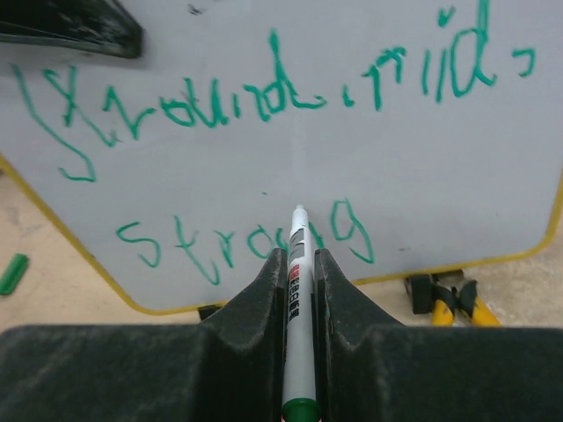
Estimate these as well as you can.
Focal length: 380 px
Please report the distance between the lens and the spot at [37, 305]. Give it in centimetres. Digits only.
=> 35.9
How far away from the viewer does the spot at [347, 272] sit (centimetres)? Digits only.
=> 26.0
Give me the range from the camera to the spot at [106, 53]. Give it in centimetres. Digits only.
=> 16.3
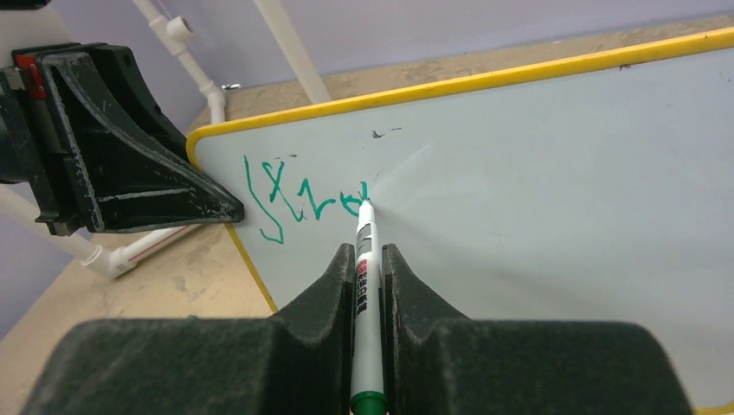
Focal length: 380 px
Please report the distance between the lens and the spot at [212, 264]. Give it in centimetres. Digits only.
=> 48.0
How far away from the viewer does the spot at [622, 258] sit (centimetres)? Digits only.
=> 17.0
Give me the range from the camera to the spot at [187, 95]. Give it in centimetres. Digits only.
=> 80.1
